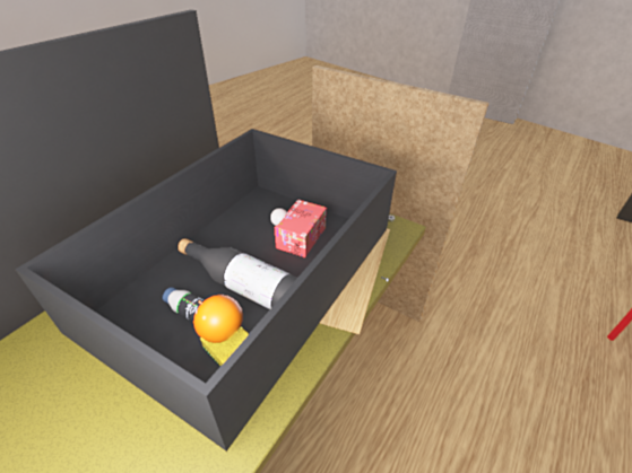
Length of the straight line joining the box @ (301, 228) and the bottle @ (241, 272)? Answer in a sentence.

It's about 18.1 centimetres.

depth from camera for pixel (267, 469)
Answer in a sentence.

I'd say 117.9 centimetres.

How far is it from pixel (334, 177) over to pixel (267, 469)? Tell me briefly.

Approximately 92.3 centimetres.

